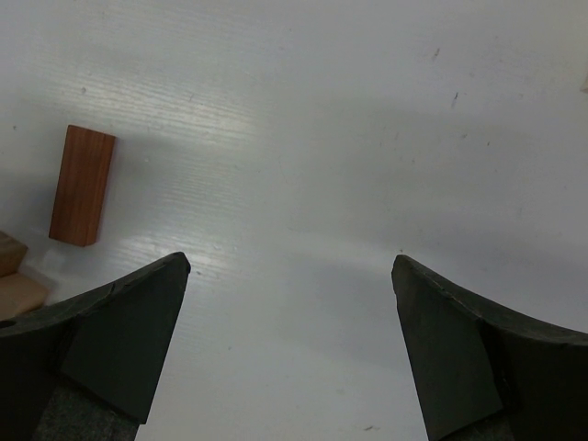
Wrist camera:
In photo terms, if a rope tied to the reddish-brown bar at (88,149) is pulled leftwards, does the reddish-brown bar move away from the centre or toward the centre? away from the centre
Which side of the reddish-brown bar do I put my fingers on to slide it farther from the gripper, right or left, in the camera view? right
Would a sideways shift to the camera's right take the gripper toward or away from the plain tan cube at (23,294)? away from
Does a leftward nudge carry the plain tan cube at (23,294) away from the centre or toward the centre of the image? away from the centre
